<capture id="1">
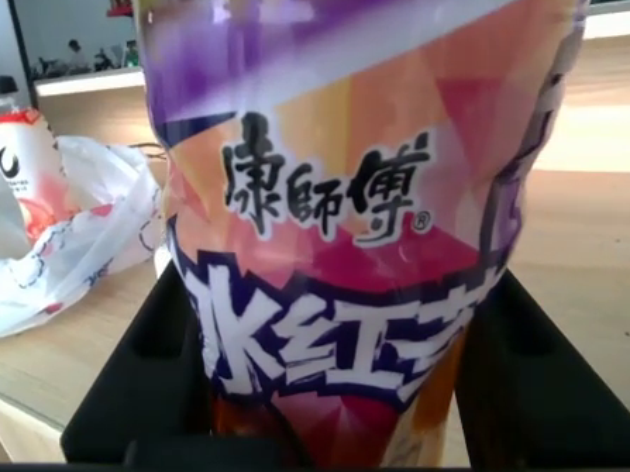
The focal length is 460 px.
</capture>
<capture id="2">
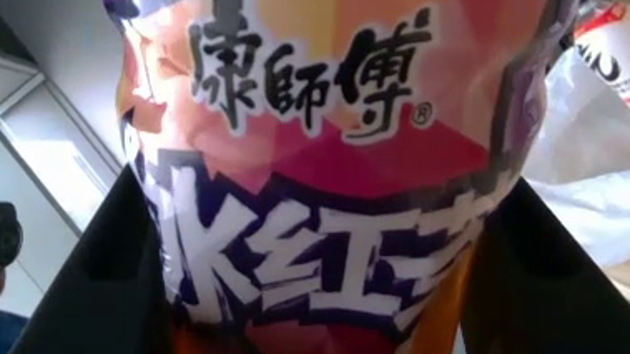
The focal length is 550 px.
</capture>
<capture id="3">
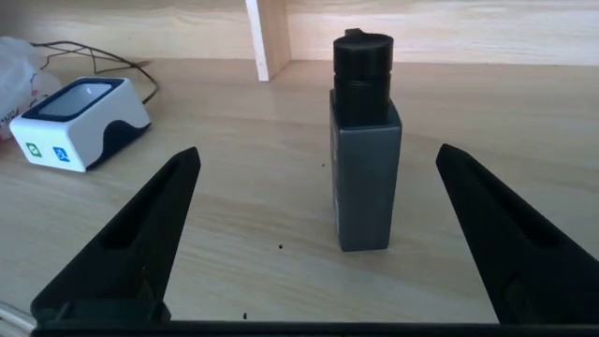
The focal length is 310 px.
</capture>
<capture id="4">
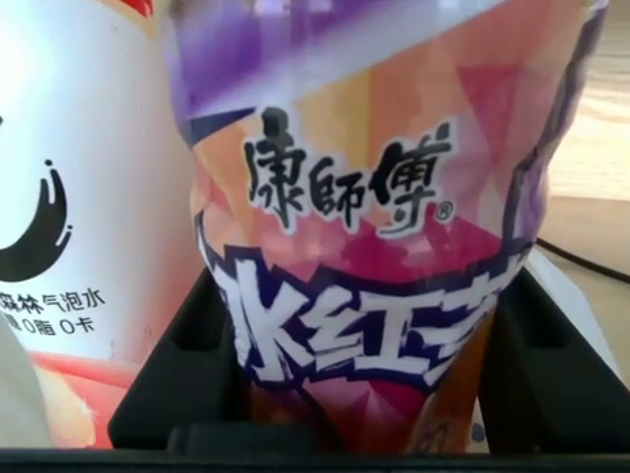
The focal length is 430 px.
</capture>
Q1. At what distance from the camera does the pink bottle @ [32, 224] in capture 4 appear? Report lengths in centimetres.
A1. 8.5 cm.

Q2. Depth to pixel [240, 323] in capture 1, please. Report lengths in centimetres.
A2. 7.0 cm.

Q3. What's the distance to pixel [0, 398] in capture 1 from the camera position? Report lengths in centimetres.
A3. 34.0 cm.

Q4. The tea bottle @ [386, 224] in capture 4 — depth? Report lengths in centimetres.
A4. 5.7 cm.

